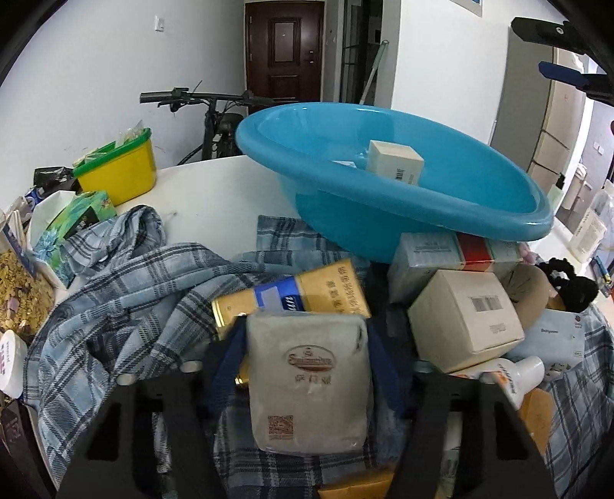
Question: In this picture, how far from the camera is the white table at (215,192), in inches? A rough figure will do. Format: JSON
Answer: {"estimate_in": 11}

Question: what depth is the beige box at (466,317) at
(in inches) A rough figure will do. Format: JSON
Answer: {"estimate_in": 4}

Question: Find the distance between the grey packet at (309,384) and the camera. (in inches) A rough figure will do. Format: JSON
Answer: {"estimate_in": 4}

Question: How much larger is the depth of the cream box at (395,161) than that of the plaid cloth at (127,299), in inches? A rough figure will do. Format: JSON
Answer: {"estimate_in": 5}

